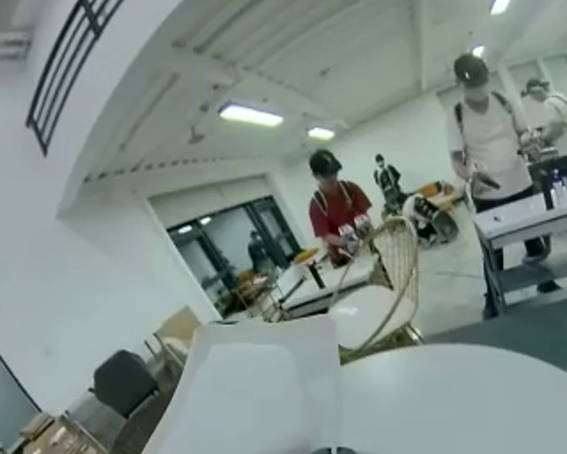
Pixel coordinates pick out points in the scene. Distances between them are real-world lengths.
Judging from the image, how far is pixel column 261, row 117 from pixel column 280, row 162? around 3.30 m
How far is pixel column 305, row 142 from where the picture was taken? around 6.28 m
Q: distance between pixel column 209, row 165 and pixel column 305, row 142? around 2.33 m
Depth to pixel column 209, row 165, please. around 4.98 m
